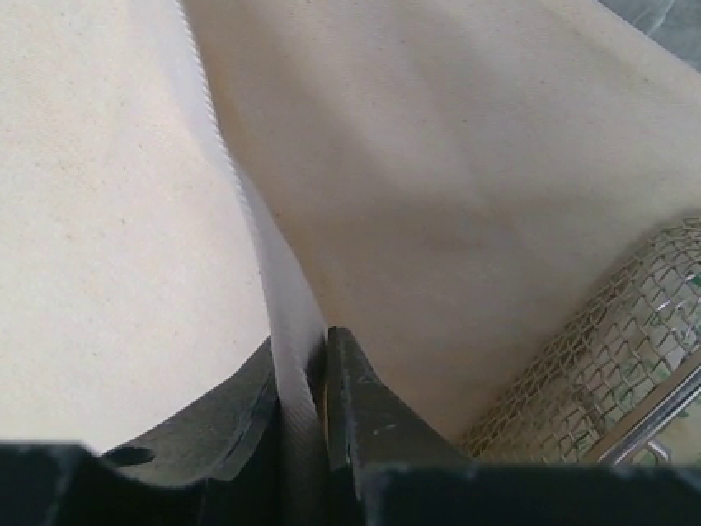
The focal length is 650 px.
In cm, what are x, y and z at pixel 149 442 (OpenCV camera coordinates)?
(-2.5, 2.2, 8.0)

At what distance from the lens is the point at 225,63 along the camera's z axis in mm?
182

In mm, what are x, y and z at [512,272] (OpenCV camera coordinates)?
(51, 3, 207)

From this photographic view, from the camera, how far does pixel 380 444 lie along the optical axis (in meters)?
0.081

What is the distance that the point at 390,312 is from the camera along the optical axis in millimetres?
214

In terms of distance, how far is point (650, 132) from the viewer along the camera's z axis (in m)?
0.187

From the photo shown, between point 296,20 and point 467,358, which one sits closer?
point 296,20

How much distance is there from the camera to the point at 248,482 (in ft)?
0.250

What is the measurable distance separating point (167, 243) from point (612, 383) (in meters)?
0.138

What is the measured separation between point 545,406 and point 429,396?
0.046 meters

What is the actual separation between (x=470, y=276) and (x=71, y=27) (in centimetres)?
13.9

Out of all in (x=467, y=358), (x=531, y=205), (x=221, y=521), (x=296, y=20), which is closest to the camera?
(x=221, y=521)

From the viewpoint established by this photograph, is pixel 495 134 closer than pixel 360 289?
Yes

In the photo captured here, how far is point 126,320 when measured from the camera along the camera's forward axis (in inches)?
8.62

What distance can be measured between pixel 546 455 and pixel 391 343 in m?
0.062

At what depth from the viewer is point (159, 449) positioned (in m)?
0.077

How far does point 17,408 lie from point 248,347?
9.4 centimetres

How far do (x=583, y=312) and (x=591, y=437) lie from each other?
0.054 m

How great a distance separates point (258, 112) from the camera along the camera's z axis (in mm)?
187

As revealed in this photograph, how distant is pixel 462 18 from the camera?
175mm

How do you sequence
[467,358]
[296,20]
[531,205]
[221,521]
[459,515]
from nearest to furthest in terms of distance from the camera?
1. [459,515]
2. [221,521]
3. [296,20]
4. [531,205]
5. [467,358]

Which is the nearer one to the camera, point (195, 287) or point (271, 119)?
point (271, 119)

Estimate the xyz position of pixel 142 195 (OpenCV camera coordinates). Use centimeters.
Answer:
(-6.5, -2.1, 19.9)
